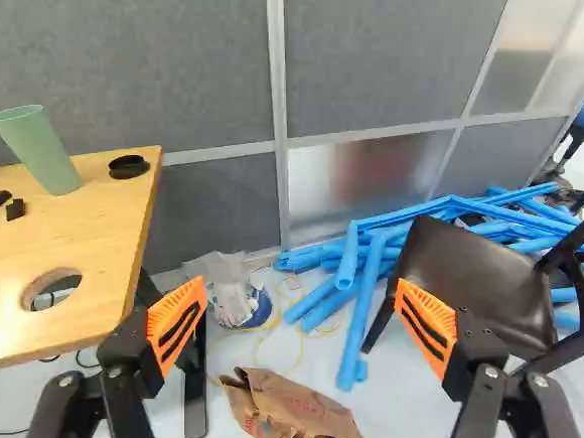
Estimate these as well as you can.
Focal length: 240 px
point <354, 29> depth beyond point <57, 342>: 453 mm.
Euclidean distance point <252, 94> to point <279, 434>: 981 mm.
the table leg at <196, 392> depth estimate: 774 mm.
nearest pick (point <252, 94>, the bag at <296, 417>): The bag at <296, 417>.
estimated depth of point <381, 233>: 1077 mm.
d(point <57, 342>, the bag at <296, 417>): 497 mm.
